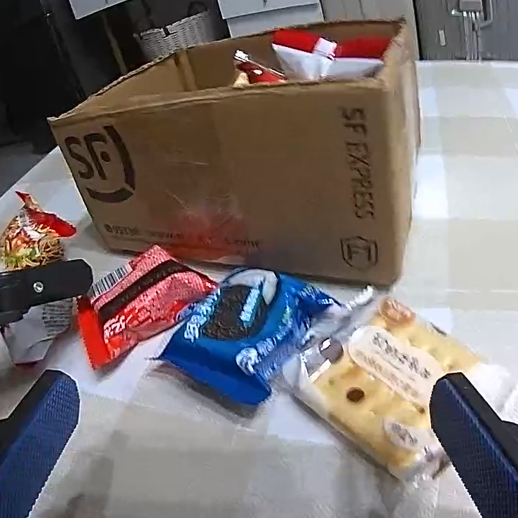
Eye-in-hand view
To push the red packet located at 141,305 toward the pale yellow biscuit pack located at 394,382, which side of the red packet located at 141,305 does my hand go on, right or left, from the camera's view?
left

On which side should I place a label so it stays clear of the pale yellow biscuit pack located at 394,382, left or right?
left

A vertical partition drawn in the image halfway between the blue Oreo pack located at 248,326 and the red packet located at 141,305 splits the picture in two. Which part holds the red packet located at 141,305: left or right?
left

